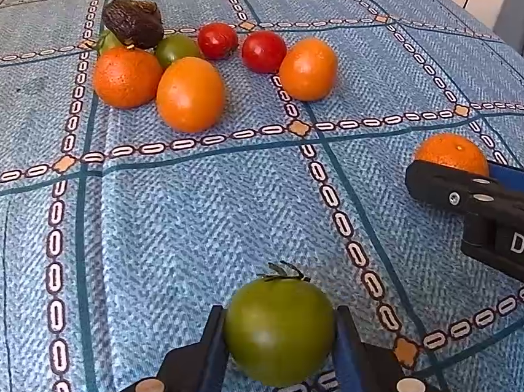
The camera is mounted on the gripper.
Suppose something hits the green tomato at pixel (279, 332) on the side opposite the dark wrinkled fruit at pixel (133, 21). Does the green tomato at pixel (279, 332) move right or left in the image?
=> Left
Suppose a light puff of air blows the green tomato at pixel (279, 332) slightly toward the camera's left. Do the green tomato at pixel (279, 332) and the dark wrinkled fruit at pixel (133, 21) end up further apart or closer together?
=> Closer together
Turn the image a quarter turn counterclockwise. Which of the green tomato at pixel (279, 332) or the dark wrinkled fruit at pixel (133, 21) would then be further right?
=> The green tomato
Which would a tape measure from the camera show a smaller reading for, the dark wrinkled fruit at pixel (133, 21) or the green tomato at pixel (279, 332)?
=> The green tomato
